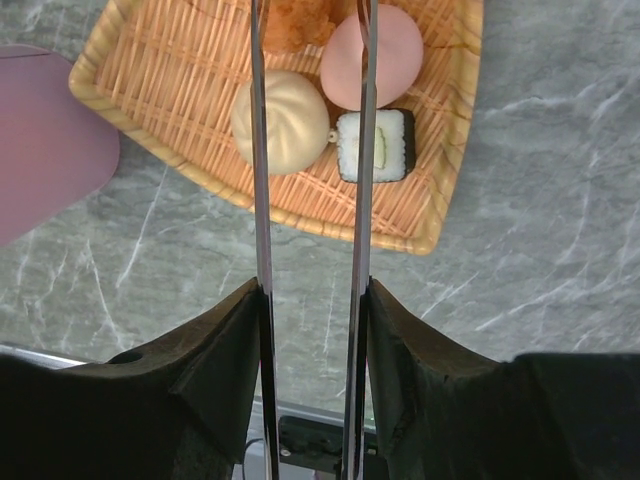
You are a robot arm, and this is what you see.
Question: Looking at this frame, how far are the fingertips from the orange woven tray seen at (439, 214)?
Answer: 117 millimeters.

Question: tcp to the pink ball seen at (386, 55) along the approach axis, how far
Answer: 104 millimeters.

Question: How far ahead, along the approach direction, is the beige ball seen at (282, 123) from the gripper fingers?
Answer: 101 millimeters.

